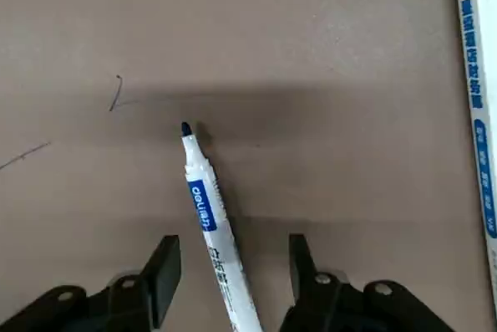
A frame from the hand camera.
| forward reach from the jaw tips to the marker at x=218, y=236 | 0.6 inches |
